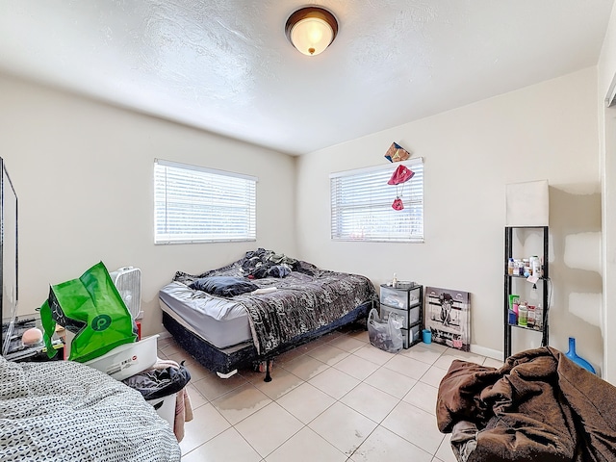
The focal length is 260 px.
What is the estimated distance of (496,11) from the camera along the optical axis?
1.50 meters

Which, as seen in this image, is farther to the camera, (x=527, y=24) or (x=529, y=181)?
(x=529, y=181)

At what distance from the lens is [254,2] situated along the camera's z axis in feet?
4.74

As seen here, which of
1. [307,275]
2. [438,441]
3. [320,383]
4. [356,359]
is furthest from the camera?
[307,275]

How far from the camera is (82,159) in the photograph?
8.23 feet

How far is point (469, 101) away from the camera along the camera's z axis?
2598 mm

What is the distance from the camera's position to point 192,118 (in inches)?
117

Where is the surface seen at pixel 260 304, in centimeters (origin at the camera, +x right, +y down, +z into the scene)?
(-40, 63, 222)

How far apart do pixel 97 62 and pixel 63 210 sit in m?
1.35

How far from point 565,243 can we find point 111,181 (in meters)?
4.24

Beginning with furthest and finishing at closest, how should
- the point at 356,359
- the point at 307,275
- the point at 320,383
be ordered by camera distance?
the point at 307,275, the point at 356,359, the point at 320,383

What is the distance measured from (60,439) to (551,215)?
3.21 meters

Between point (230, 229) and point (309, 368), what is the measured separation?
7.00ft

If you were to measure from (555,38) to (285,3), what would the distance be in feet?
5.88

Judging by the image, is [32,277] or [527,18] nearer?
[527,18]

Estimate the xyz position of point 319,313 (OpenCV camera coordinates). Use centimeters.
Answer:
(11, 82, 261)

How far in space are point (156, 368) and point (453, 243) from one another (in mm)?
2803

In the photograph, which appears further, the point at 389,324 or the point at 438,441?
the point at 389,324

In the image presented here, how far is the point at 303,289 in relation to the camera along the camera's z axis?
106 inches

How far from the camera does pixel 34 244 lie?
89.3 inches

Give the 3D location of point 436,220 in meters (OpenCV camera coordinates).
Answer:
(1.43, -0.11, 2.90)

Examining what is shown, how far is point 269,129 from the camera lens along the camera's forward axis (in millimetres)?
3262

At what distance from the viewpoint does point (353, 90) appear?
93.3 inches
